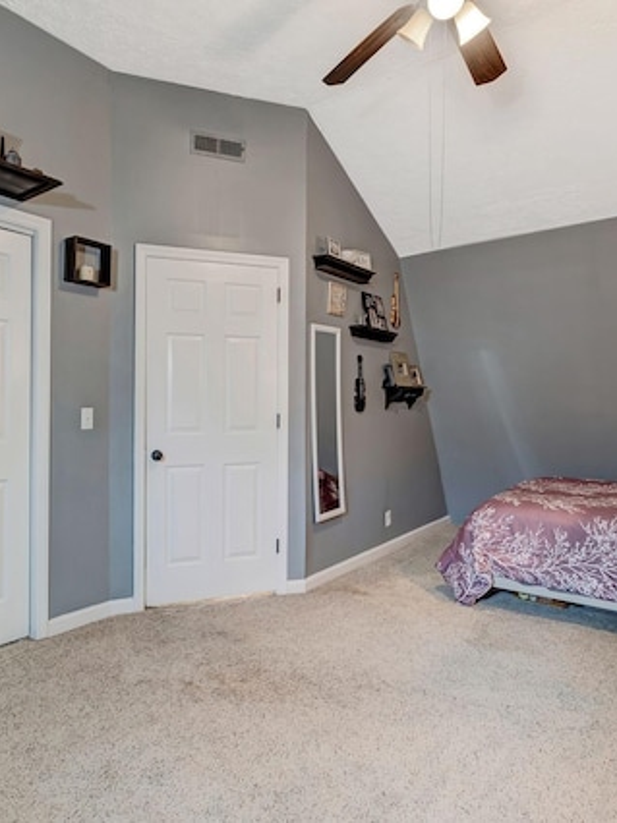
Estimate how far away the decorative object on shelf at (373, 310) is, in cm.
448.4
